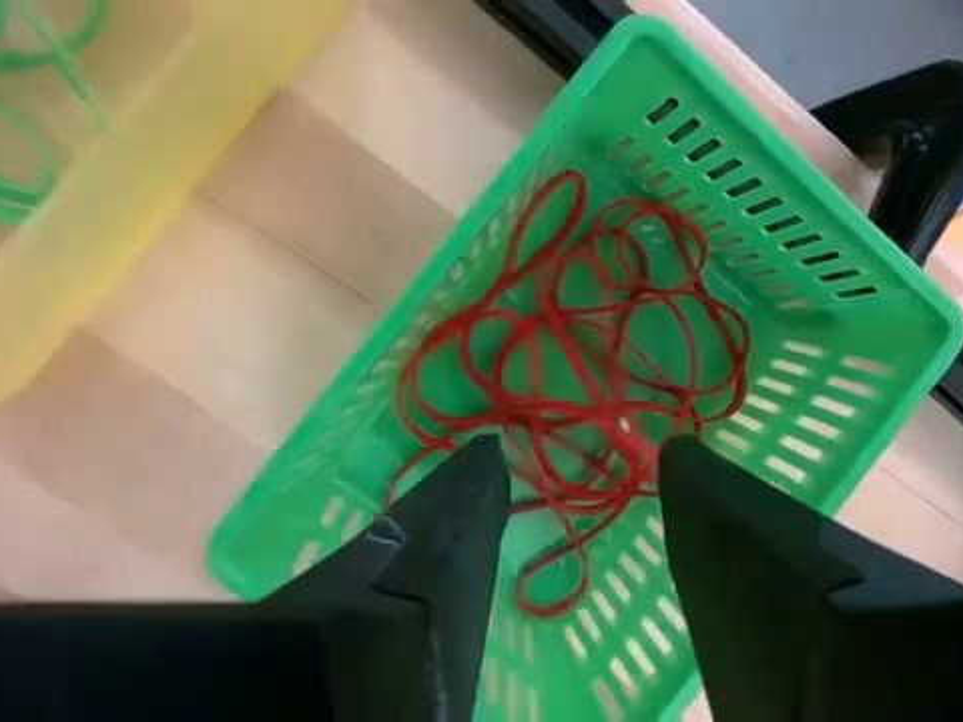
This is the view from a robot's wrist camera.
Q1. How much approach distance remains between the fingertips and the green basket seen at <795, 382> (millimetres)?
A1. 81

Q2. Is the green basket seen at <795, 382> to your left, gripper-wise? Return a boolean.
A2. false

